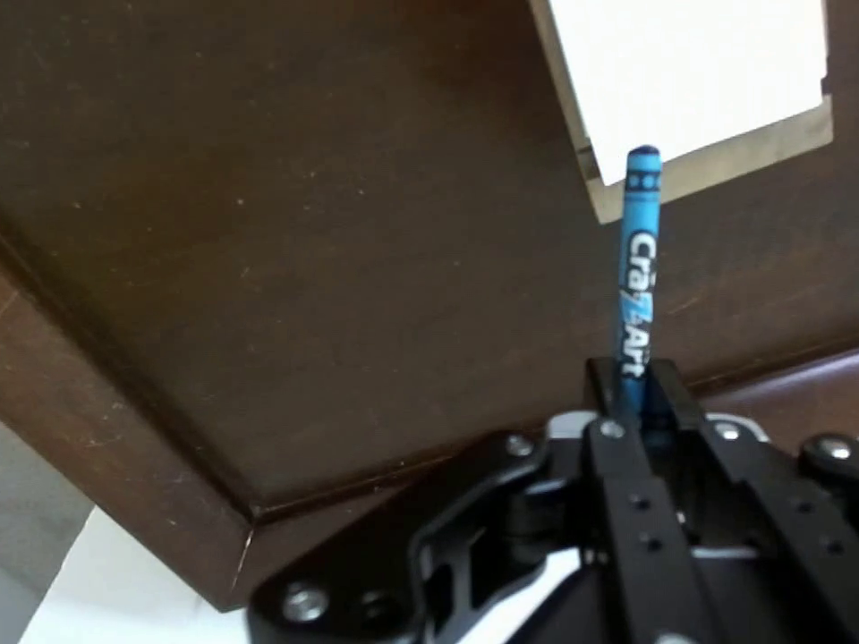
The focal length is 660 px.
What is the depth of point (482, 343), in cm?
27.9
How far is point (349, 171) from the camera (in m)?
0.23
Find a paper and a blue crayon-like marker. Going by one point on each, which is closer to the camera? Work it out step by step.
Paper: pixel (693, 70), depth ≈ 19.6 cm
Blue crayon-like marker: pixel (644, 164), depth ≈ 14.6 cm
Comparison: 14.6 < 19.6
Closer: blue crayon-like marker
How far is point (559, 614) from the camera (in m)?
0.09
